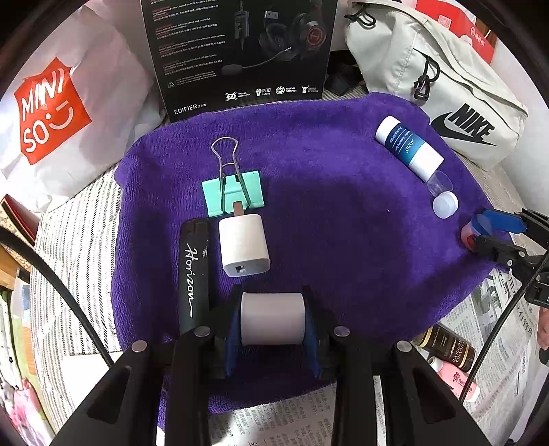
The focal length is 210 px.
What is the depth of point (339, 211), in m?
0.155
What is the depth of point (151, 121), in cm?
19.7
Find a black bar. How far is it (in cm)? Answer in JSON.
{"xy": [194, 274], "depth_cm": 12.1}
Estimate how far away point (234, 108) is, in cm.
22.8
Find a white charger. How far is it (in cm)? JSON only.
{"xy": [243, 248], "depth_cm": 11.2}
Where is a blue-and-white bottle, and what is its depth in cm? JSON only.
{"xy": [408, 151], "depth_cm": 16.5}
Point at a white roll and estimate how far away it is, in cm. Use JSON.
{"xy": [272, 322], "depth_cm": 9.4}
